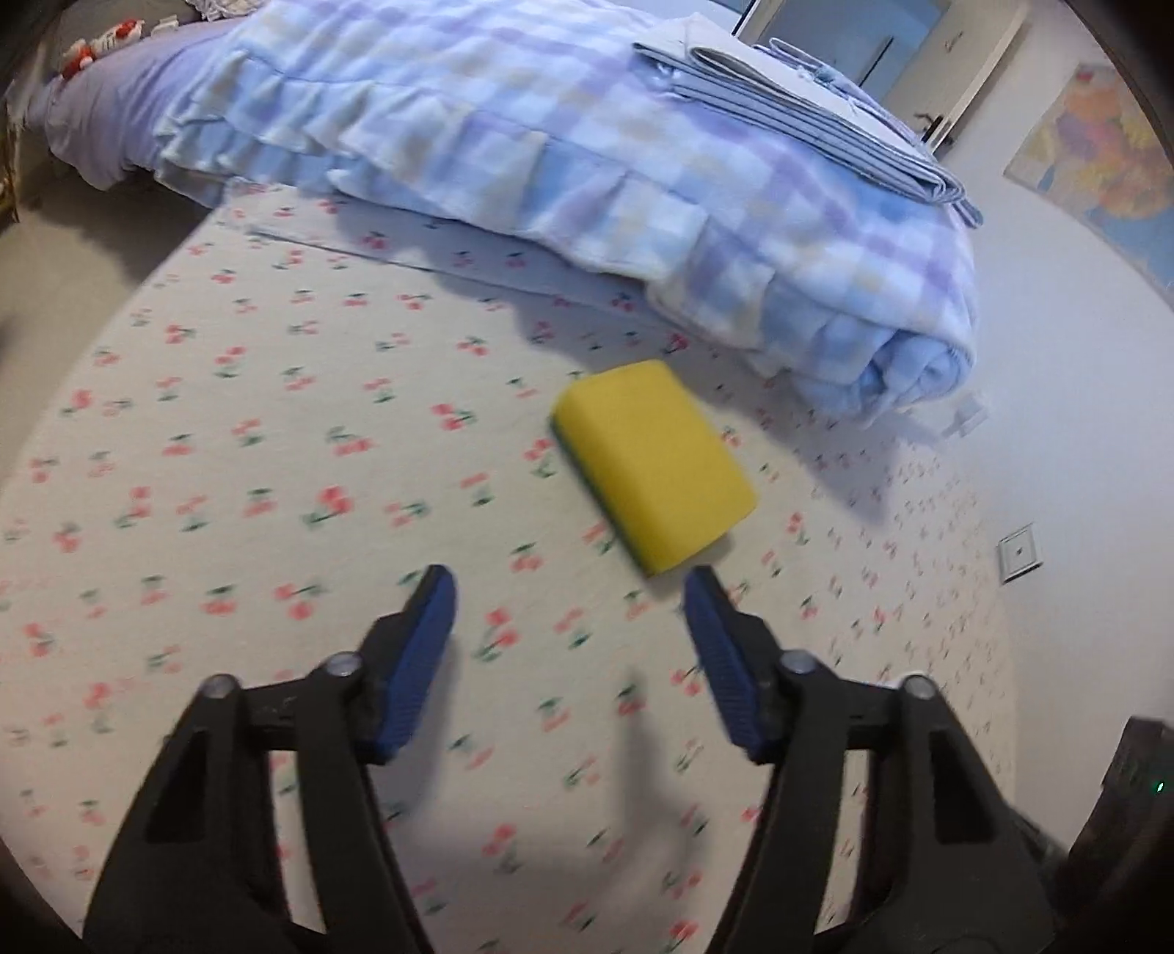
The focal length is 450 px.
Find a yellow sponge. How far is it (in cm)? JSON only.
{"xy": [654, 467], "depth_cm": 17.6}
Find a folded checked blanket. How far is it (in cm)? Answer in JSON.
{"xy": [558, 147], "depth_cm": 18.6}
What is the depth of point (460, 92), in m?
0.181
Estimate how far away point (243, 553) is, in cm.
12.6
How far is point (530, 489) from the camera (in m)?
0.185
